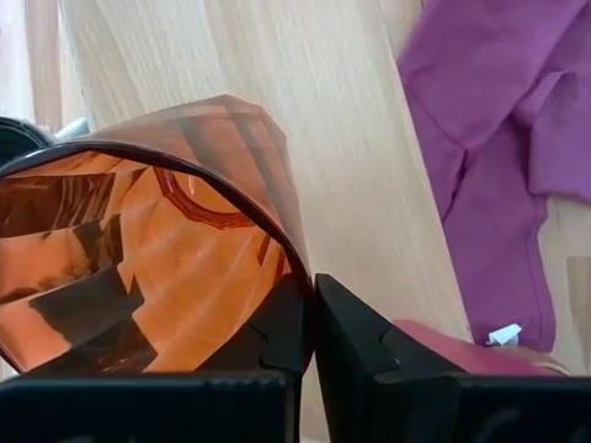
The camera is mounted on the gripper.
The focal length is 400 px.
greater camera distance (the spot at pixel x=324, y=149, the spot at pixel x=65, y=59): The spot at pixel x=65, y=59
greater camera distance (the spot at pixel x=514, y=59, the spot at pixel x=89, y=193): The spot at pixel x=514, y=59
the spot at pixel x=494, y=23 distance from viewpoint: 0.410 metres
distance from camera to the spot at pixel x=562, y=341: 0.403 metres
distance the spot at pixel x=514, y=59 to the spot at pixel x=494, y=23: 0.045 metres
